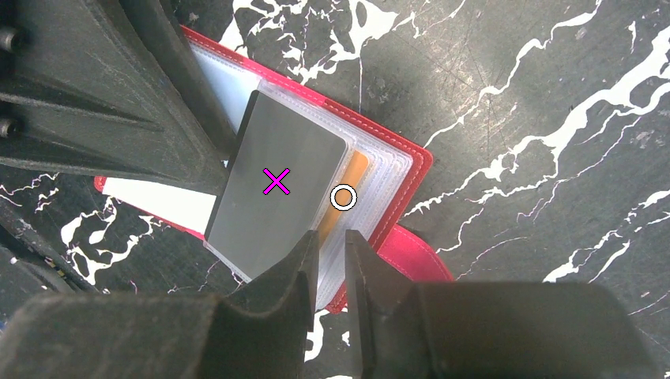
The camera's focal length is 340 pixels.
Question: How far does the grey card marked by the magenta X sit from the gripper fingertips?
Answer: 3.3 centimeters

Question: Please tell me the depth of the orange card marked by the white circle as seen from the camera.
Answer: 14.0 centimeters

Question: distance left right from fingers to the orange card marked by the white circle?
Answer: 0.5 centimeters right

